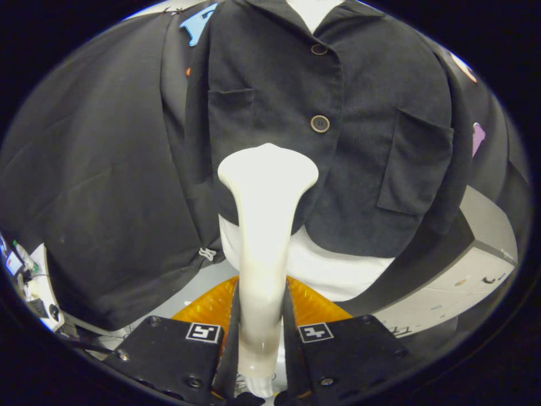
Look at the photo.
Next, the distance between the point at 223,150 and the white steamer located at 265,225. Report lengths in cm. 17.0
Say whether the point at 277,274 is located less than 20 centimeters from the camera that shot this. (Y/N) Y
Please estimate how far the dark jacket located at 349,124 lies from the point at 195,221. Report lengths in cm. 117.0
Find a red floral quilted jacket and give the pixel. no red floral quilted jacket in view
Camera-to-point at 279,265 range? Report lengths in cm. 11.9
